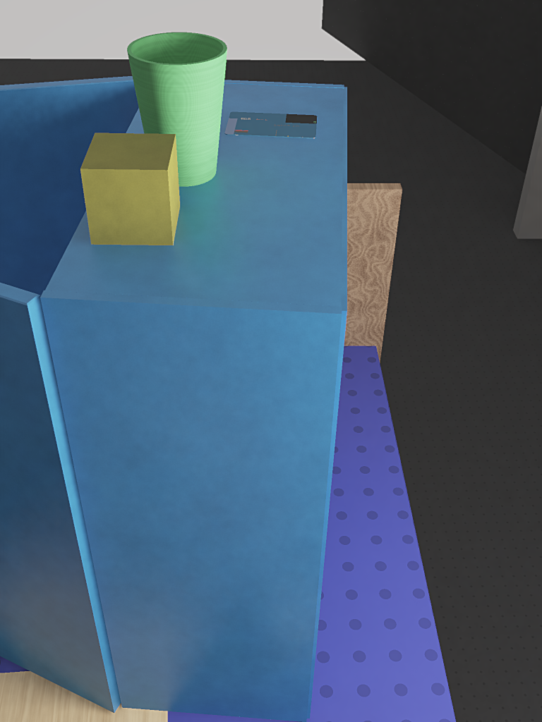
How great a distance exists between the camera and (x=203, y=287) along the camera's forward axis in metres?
0.566

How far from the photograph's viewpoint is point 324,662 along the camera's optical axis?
3.117ft

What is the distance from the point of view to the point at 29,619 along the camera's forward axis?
0.847m

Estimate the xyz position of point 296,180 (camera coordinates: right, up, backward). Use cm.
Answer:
(2.2, 15.5, -69.5)

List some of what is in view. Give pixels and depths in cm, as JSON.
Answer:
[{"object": "cup", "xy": [182, 96], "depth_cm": 62.5}, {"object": "card", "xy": [272, 125], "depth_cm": 78.2}]

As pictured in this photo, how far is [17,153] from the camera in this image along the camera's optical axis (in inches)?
35.01

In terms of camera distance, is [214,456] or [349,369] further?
[349,369]

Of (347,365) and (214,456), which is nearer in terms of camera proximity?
(214,456)

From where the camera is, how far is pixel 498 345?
8.493 feet

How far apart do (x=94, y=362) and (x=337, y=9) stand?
474.4 cm

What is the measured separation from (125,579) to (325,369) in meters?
0.315

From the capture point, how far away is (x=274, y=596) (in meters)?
0.750

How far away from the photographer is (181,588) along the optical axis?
2.468 feet

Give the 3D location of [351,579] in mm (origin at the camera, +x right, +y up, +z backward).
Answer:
(103, -280, -1041)

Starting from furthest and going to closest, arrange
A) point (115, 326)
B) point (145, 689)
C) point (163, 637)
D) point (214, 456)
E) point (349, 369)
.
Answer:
point (349, 369), point (145, 689), point (163, 637), point (214, 456), point (115, 326)

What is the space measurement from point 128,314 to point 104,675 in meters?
0.470

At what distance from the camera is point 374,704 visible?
91.1 centimetres

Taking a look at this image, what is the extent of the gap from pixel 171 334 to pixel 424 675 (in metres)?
0.589
